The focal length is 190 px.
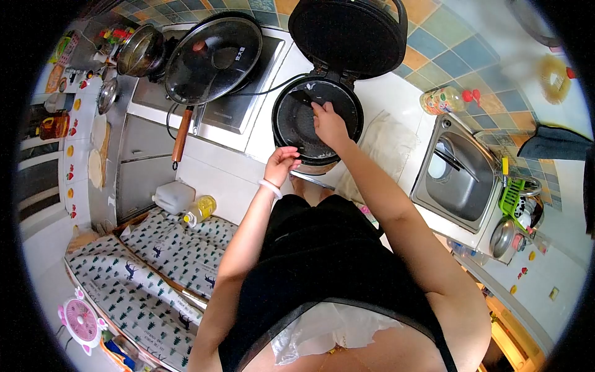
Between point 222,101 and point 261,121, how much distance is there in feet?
0.540

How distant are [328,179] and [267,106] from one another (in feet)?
1.063

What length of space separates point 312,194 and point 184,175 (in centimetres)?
100.0

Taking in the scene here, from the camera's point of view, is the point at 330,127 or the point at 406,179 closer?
the point at 330,127

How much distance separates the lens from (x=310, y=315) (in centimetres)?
17.5

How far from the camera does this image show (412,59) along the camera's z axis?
0.406 m

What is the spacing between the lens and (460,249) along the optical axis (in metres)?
1.188

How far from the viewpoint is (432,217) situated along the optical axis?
0.669 metres

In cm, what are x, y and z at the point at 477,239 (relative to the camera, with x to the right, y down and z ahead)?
(90.5, 25.7, 68.3)

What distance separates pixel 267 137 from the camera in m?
0.606

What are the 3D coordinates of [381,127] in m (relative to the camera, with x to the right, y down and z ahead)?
(0.251, -0.218, 0.589)

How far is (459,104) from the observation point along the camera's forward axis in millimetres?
414

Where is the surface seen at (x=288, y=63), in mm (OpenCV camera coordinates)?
(-65, -443, 551)

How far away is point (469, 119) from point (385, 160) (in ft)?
1.443

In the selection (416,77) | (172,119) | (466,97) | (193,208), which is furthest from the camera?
(193,208)

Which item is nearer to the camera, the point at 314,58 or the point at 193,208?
the point at 314,58

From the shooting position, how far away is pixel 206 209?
1.194 metres

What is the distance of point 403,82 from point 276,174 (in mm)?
578

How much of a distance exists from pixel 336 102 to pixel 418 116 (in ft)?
1.087

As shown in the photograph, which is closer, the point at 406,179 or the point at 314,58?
the point at 314,58

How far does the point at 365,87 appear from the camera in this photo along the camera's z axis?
2.021 feet

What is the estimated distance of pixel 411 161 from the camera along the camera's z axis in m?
0.618

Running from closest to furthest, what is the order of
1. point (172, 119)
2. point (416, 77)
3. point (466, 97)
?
point (466, 97), point (416, 77), point (172, 119)
